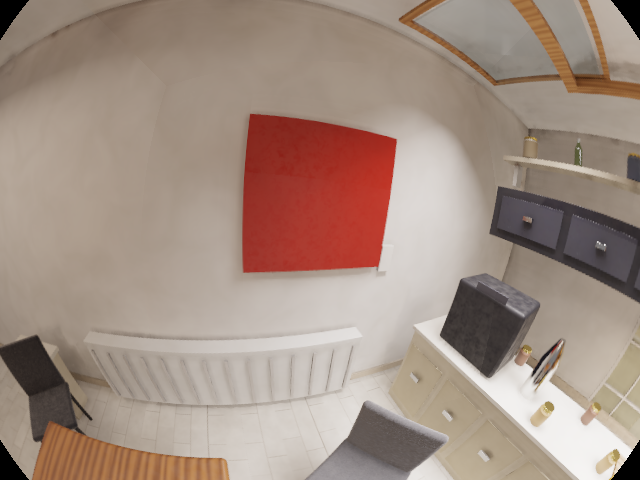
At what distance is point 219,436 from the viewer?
119.1 cm

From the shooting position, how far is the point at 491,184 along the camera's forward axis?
74.06 inches

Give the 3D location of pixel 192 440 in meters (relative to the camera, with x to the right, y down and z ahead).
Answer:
(-0.994, 1.564, 1.075)

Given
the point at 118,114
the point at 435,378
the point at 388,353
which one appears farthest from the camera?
the point at 388,353

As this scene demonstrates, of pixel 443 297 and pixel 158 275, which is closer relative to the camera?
pixel 158 275

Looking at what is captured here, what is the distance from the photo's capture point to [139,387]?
1148 mm

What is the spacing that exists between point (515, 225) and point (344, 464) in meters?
1.94

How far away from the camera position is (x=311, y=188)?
126.5 centimetres

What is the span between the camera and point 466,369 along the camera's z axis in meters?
1.09

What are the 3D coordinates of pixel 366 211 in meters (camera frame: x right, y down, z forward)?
(0.297, -0.182, 1.424)

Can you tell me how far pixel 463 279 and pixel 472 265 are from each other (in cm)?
113.2

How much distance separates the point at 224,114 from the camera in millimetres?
1027

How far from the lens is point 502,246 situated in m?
2.31

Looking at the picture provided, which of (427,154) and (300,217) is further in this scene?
(427,154)

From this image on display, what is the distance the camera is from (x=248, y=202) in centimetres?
117.6

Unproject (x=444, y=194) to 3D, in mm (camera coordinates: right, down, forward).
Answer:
(1038, -379, 1675)

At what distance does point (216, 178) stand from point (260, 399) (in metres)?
1.73

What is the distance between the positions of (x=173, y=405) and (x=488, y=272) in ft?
12.27

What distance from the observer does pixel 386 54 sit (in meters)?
1.17

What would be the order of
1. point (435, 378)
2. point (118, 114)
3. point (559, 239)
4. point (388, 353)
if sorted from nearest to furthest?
point (118, 114) → point (559, 239) → point (435, 378) → point (388, 353)

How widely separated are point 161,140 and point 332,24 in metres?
1.27

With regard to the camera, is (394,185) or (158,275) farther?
(394,185)

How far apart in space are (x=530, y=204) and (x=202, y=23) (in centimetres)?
244.2
